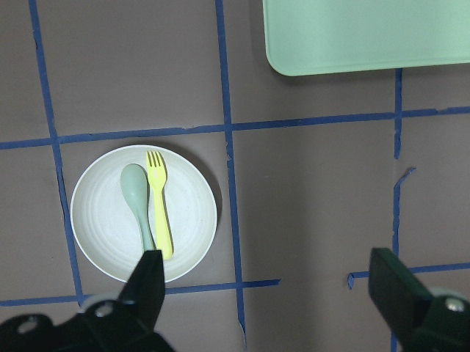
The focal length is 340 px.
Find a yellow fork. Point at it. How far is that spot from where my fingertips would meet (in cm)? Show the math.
Where the fingertips would meet: pixel (265, 258), depth ≈ 15.9 cm
Yellow fork: pixel (156, 164), depth ≈ 48.2 cm
Ahead = object depth - fingertip depth = 48.2 - 15.9 = 32.3 cm
Right of the fingertips ≈ -13.0 cm
Down from the fingertips ≈ -5.3 cm
Total distance = √(ahead² + right² + down²) = √(32.3² + (-13.0)² + (-5.3)²) = 35.2 cm
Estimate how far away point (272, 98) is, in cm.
47.5
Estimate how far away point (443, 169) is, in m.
0.500
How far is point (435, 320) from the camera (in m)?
0.093
